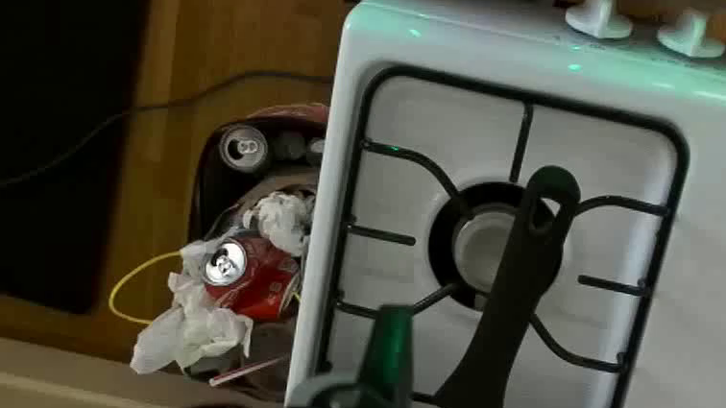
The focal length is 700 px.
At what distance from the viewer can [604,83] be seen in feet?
1.547

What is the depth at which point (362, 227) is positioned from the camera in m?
0.508

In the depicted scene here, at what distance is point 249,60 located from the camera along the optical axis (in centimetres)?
155.3

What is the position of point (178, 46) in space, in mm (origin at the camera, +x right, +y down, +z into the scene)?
(-380, -328, 1582)

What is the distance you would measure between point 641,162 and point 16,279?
1611 mm

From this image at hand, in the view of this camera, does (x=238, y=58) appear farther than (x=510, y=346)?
Yes

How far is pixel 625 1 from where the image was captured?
53.0cm

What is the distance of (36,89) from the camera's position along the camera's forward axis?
5.403 feet

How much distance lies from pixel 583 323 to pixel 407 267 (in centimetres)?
14.1

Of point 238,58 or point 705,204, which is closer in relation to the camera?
point 705,204

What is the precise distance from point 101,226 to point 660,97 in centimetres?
144.9

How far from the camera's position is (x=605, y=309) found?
20.02 inches

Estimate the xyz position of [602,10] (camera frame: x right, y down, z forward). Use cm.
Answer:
(17.2, -14.0, 49.8)

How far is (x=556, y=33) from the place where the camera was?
1.671 ft

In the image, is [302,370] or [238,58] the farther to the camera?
[238,58]

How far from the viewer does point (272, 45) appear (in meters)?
1.537

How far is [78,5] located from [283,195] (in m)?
0.992
